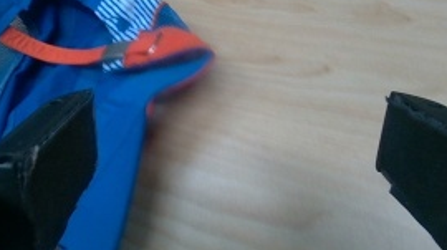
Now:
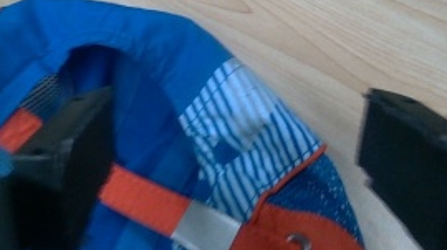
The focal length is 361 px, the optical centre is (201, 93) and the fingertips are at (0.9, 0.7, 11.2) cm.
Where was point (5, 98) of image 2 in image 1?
[2, 20]
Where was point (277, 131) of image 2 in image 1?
[141, 1]
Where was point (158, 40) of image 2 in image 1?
out of view
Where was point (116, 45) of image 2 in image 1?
out of view
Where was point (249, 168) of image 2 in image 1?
[135, 25]
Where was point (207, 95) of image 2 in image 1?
out of view
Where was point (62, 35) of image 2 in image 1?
out of view
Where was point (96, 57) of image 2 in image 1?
[49, 5]
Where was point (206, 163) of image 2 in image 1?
[115, 34]
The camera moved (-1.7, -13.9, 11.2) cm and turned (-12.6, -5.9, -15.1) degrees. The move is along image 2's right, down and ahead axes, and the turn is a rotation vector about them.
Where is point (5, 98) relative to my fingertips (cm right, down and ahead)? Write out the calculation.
In image 1: (2, 20)
Lens distortion: small
Corrected for the turn = (2, 20) rotated by (12.6, 5.9, 15.1) degrees = (70, -109)
Parallax in y = -109 − 98 = -207 px
Pixels from centre = -109 − 93 = -202 px
Depth = (focal length × move down − pixels from centre × move ahead) / parallax = (361 × (-13.9) − (-202) × 11.2) / (-207) = (-5017.9 − (-2262.4)) / (-207) = -2755.5 / (-207) = 13.3 cm
Right of the camera = (x − centre x) × depth / focal length = (5 − 201) × 13.3 / 361 = -7.2 cm
Down from the camera = (y − centre y) × depth / focal length = (98 − 93) × 13.3 / 361 = 0.2 cm
From the fingertips = (right, down, depth) − fingertips = (-7.2, 0.2, 13.3) − (0.9, 0.7, 11.2) = (-8.1, -0.5, 2.1) cm
Is that point where the fingertips would close? no
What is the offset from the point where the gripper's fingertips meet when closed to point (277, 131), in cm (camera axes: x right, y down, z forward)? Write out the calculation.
In image 1: (141, 1)
Lens distortion: small
Corrected for the turn = (141, 1) rotated by (12.6, 5.9, 15.1) degrees = (214, -97)
Parallax in y = -97 − 131 = -228 px
Pixels from centre = -97 − 93 = -190 px
Depth = (focal length × move down − pixels from centre × move ahead) / parallax = (361 × (-13.9) − (-190) × 11.2) / (-228) = (-5017.9 − (-2128)) / (-228) = -2889.9 / (-228) = 12.7 cm
Right of the camera = (x − centre x) × depth / focal length = (277 − 201) × 12.7 / 361 = 2.7 cm
Down from the camera = (y − centre y) × depth / focal length = (131 − 93) × 12.7 / 361 = 1.3 cm
From the fingertips = (right, down, depth) − fingertips = (2.7, 1.3, 12.7) − (0.9, 0.7, 11.2) = (1.8, 0.6, 1.5) cm
Is that point where the fingertips would close? maybe
